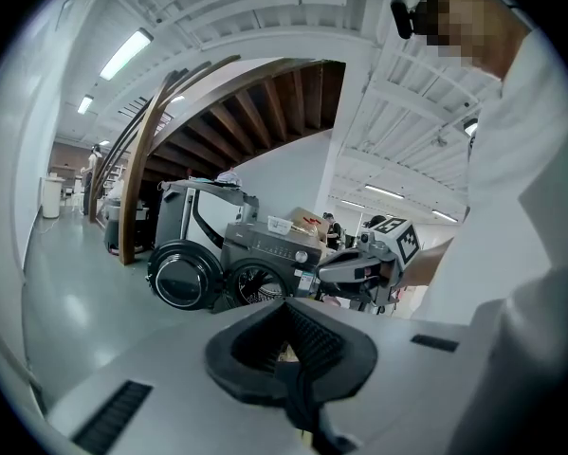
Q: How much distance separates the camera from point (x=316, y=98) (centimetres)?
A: Roughly 129.4 cm.
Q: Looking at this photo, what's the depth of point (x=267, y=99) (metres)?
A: About 1.155 m from the camera.
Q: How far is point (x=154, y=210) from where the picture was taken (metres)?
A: Looks like 1.654 m.
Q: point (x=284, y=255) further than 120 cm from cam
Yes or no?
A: no
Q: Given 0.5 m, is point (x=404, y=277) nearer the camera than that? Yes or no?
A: yes
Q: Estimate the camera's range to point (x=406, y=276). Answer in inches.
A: It's roughly 8.6 in from the lens.
